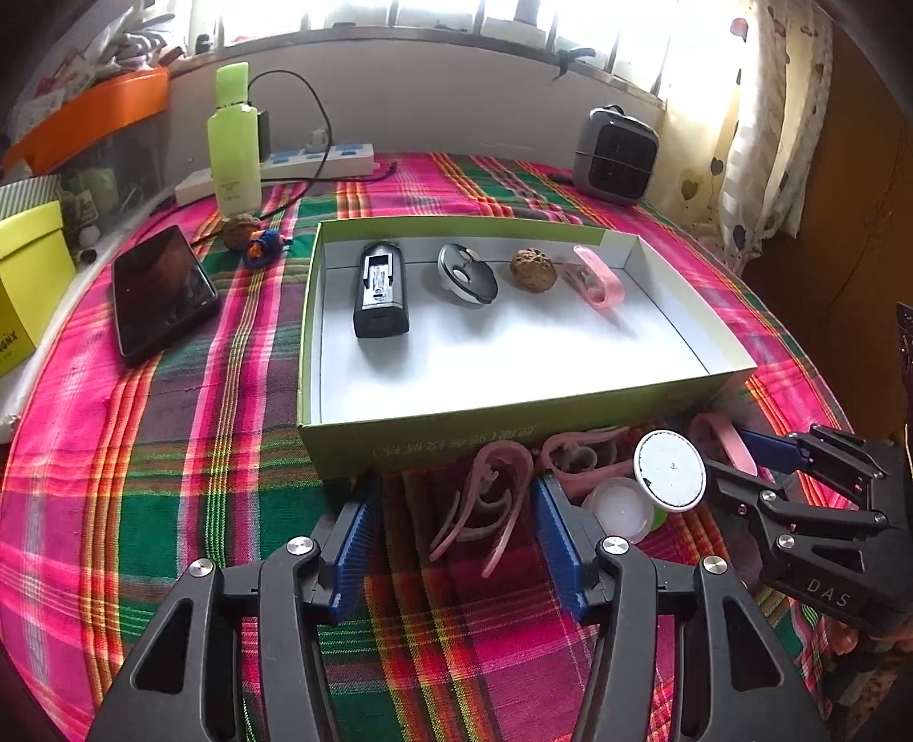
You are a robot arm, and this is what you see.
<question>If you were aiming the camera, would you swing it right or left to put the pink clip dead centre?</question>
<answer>right</answer>
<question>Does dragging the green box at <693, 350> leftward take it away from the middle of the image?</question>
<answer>no</answer>
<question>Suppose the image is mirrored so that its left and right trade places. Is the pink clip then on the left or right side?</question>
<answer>left</answer>
